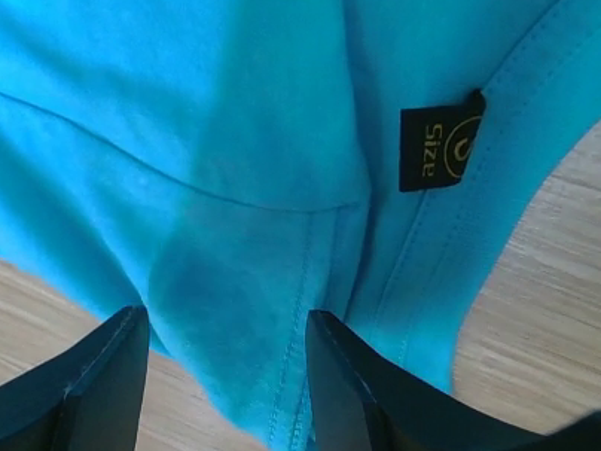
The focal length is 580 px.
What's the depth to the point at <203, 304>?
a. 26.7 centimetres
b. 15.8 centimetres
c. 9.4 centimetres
b
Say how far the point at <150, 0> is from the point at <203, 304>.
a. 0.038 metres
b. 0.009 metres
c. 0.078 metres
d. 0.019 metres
c
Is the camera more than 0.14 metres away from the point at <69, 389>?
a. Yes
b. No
b
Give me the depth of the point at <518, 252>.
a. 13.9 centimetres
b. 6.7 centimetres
a
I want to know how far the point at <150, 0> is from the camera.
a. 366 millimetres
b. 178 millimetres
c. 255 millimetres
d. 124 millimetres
d
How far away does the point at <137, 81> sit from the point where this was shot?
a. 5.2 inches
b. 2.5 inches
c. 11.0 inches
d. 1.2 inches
a
